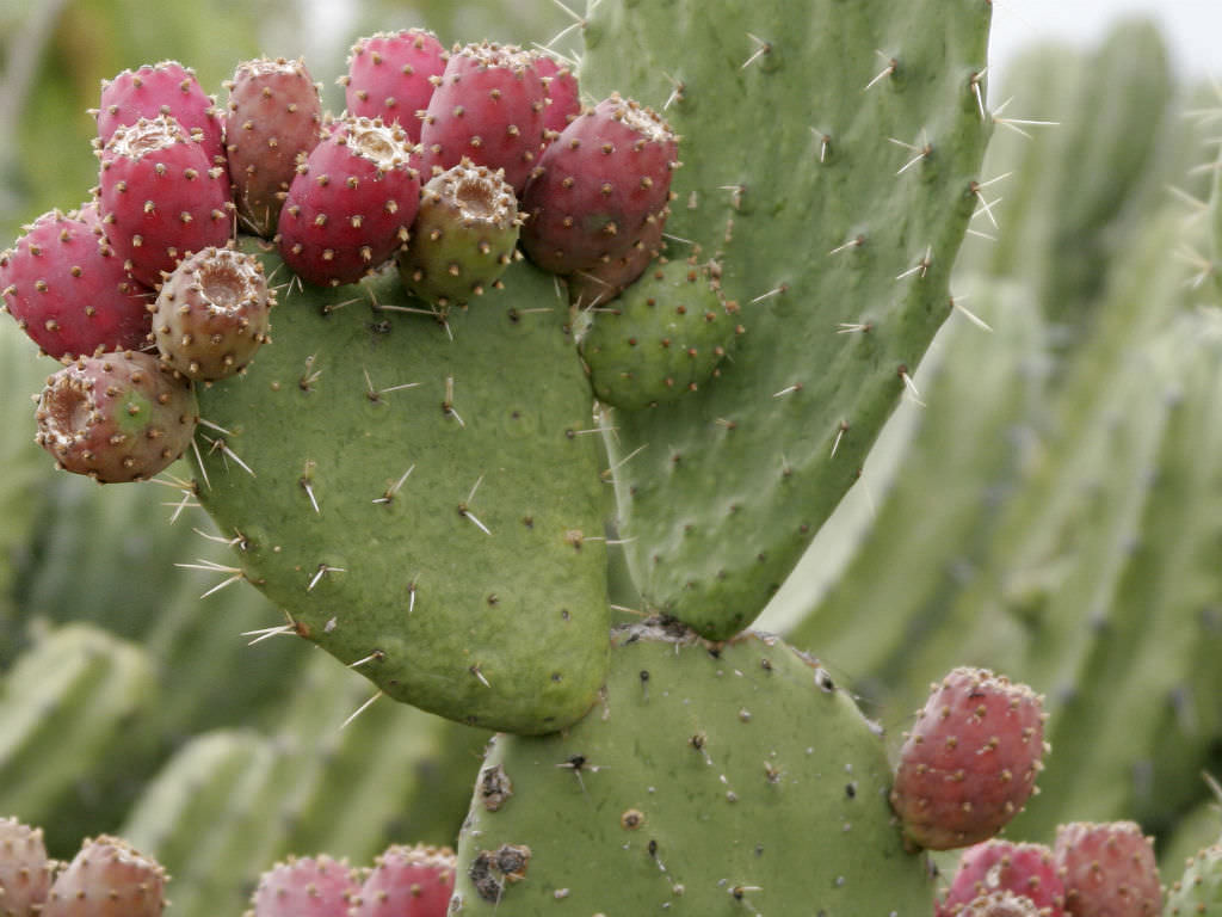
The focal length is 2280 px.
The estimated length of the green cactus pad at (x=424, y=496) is 0.186 metres.
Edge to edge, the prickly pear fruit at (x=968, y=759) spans 0.049 metres.
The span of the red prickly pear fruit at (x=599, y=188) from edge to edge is 0.043 metres.
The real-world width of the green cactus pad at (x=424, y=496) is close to 0.127 metres.
